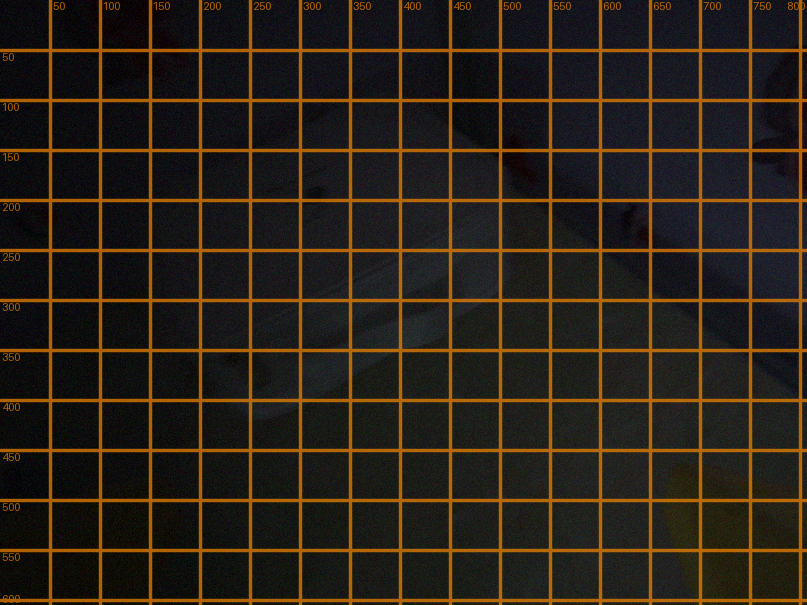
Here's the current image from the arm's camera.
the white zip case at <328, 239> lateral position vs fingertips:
2 inches left
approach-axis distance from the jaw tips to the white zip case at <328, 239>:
10 inches
